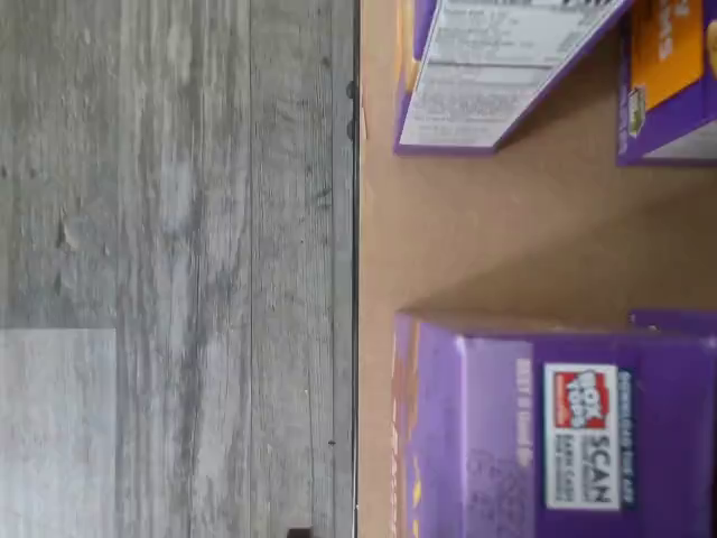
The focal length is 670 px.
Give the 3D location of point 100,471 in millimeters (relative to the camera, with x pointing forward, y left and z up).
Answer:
(384, 151, -107)

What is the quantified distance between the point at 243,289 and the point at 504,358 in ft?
0.94

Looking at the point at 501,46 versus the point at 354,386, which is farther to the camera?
the point at 354,386

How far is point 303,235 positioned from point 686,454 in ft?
0.96

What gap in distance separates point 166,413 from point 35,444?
0.07 m

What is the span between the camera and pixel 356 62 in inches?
13.13

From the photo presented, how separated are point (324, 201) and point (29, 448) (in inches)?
8.57

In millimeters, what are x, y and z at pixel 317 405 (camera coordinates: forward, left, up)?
(388, 29, -71)

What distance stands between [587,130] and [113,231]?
26.2 cm

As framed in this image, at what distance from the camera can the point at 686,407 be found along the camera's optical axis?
0.12 m

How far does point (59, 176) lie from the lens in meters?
0.39

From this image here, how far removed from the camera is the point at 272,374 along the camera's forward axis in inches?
15.29

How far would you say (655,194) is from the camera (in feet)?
1.05

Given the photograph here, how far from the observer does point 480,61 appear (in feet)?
0.63

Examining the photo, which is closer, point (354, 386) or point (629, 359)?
point (629, 359)

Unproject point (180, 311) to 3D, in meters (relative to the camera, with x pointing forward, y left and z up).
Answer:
(0.388, 0.107, -0.017)

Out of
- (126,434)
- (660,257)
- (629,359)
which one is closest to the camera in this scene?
(629,359)

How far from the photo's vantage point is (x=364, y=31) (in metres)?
0.33

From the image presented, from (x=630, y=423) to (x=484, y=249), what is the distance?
207mm

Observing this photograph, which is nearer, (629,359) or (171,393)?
(629,359)

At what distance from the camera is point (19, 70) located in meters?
0.39

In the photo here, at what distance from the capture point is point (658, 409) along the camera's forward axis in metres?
0.12

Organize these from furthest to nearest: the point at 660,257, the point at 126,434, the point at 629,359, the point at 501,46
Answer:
the point at 126,434
the point at 660,257
the point at 501,46
the point at 629,359
